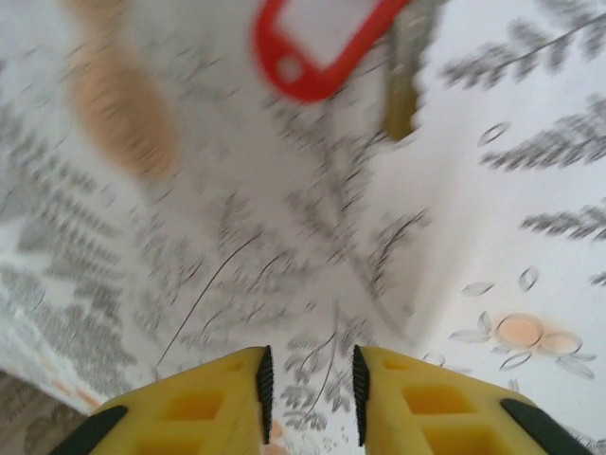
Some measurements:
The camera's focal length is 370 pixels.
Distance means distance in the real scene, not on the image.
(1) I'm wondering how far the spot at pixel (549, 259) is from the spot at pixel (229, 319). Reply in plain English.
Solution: Around 5 inches.
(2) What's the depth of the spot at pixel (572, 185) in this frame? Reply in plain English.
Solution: It's roughly 3 inches from the lens.
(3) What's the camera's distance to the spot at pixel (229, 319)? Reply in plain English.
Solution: I'd estimate 6 inches.
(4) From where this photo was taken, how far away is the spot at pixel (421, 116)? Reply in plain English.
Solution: About 3 inches from the camera.
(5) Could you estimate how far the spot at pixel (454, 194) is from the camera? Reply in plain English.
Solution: I'd say 3 inches.
